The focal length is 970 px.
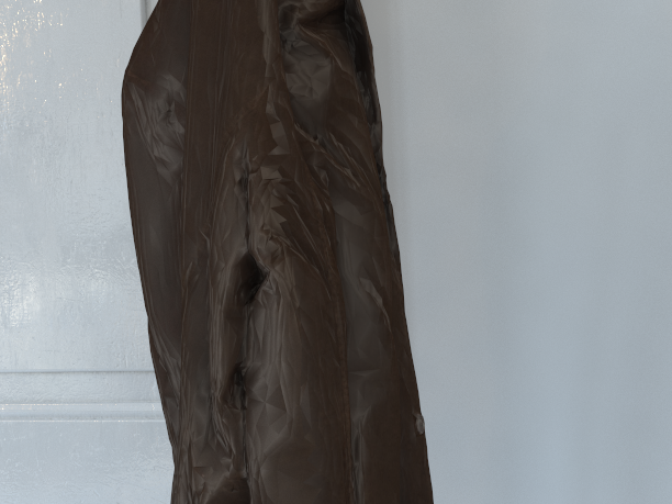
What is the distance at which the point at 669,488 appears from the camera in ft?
3.70

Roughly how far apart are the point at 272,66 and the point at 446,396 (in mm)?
592

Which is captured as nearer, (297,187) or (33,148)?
(297,187)

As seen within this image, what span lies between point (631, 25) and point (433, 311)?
391mm

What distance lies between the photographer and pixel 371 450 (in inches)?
28.1

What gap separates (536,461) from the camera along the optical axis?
3.77ft

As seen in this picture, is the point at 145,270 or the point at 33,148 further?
the point at 33,148

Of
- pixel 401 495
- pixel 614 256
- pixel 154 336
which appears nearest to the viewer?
pixel 401 495

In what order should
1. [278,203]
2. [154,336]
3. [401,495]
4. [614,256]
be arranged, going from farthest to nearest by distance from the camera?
[614,256], [154,336], [401,495], [278,203]

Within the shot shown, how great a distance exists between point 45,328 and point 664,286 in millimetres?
719

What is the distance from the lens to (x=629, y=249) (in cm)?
112

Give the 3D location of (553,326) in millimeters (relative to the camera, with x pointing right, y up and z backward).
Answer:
(250, -86, -1140)

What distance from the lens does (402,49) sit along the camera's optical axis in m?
1.15

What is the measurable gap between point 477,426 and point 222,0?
635mm

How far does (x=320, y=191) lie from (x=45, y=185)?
538 millimetres

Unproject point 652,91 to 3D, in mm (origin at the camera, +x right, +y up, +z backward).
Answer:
(352, 179, -1113)

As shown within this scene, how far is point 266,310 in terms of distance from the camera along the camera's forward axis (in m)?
0.66

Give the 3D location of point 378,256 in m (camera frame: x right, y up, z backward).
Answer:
(0.03, 0.00, -0.75)

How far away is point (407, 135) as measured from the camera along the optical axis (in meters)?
1.16

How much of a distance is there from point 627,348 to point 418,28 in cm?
44

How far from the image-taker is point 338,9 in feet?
2.53

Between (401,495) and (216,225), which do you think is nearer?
(216,225)

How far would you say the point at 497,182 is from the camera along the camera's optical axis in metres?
1.14
